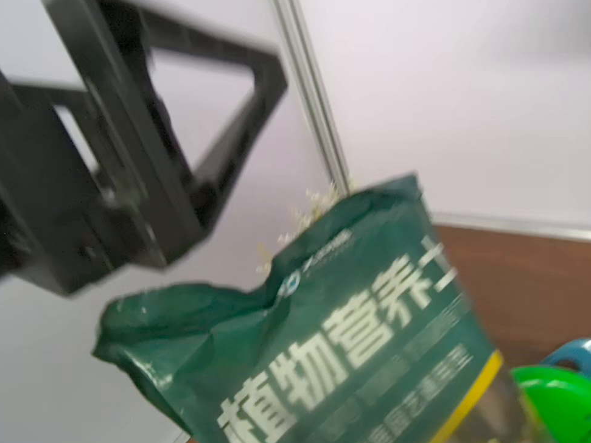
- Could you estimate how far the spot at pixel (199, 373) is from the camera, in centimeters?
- about 18.8 cm
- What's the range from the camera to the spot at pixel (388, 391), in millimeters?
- about 205 mm
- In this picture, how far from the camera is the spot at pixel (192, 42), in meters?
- about 0.138 m
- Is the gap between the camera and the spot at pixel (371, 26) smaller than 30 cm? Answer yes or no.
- no
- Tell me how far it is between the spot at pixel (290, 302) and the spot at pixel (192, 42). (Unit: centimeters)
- about 12.3 cm
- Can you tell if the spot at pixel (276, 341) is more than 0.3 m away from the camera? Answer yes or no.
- no
